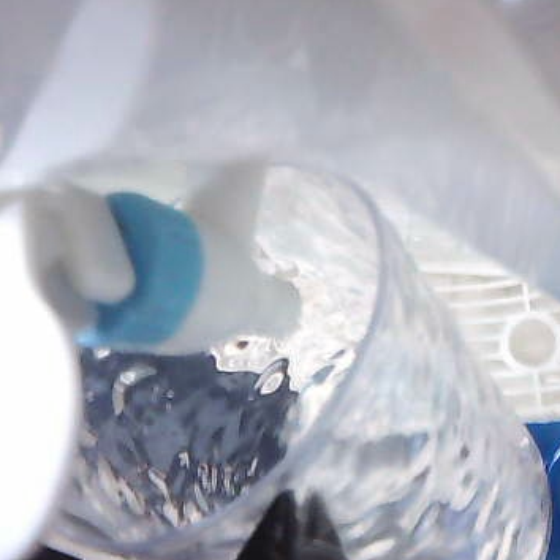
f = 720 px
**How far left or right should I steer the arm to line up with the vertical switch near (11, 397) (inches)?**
1.1 inches to the left

